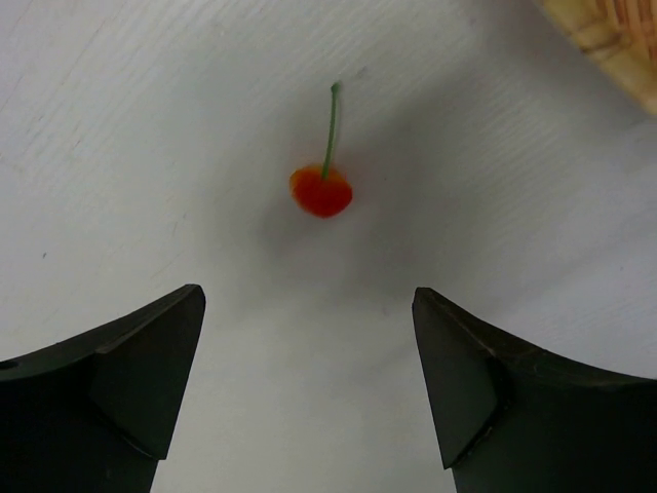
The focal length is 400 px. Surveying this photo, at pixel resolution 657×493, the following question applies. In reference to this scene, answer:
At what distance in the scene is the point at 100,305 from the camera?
0.228 m

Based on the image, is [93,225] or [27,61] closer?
[27,61]

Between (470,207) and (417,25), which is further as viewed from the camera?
(470,207)

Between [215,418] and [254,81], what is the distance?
0.234m

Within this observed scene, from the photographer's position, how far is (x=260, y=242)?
19.6 centimetres

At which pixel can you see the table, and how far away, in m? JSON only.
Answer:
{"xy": [103, 123], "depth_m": 0.166}

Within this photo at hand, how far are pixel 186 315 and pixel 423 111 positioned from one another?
0.116 m

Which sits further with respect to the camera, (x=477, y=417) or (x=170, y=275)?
(x=170, y=275)

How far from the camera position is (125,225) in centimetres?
19.5

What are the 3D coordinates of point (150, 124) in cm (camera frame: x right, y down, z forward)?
(-7.0, -5.2, 16.5)

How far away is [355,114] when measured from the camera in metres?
0.158

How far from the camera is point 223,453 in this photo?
0.315 metres

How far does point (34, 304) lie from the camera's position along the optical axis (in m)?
0.232

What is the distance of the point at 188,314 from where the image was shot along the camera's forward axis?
0.136m

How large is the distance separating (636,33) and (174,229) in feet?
0.602

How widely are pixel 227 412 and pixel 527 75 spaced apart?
0.265 m

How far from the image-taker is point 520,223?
0.592 ft

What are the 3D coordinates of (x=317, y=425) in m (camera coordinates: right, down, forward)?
(-0.002, 0.124, 0.283)
